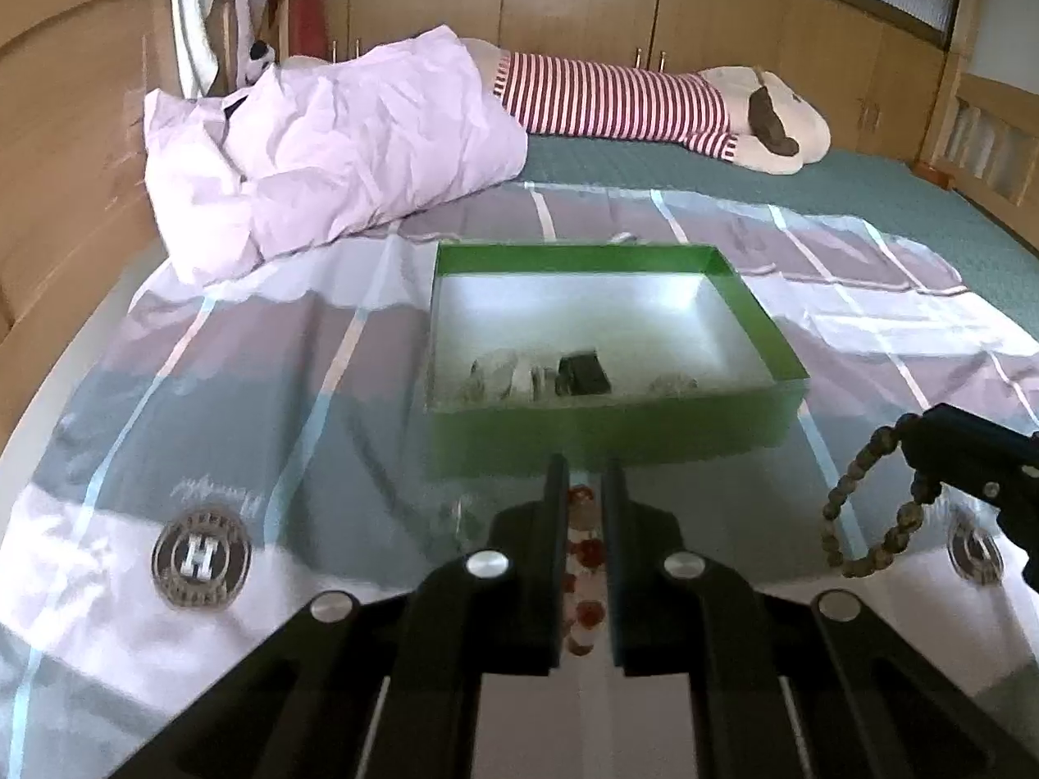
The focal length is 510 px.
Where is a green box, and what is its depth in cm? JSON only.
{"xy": [655, 309], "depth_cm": 51.2}
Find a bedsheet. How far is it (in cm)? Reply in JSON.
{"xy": [268, 394], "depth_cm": 35.7}
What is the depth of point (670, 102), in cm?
98.7
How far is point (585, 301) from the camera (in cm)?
49.7
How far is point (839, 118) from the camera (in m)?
1.294
